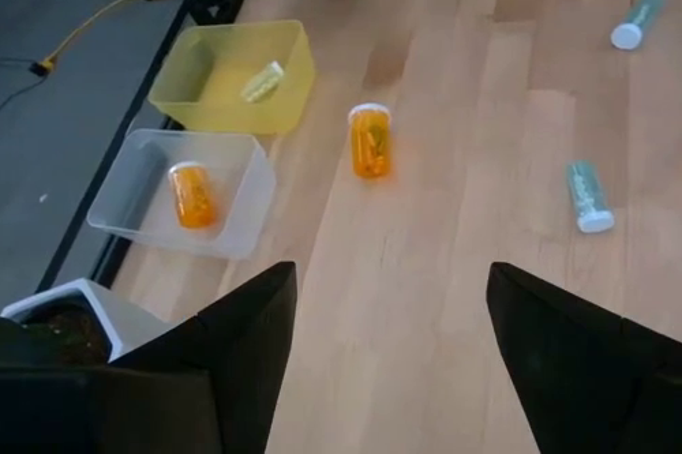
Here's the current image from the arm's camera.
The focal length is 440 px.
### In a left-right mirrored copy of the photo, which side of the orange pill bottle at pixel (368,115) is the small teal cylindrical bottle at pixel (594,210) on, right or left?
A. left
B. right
A

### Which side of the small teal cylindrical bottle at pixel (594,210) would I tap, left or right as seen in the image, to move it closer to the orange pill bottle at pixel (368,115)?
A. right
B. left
A

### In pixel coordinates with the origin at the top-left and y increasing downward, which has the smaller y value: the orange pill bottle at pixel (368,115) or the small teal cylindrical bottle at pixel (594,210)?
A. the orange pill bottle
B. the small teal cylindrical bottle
A

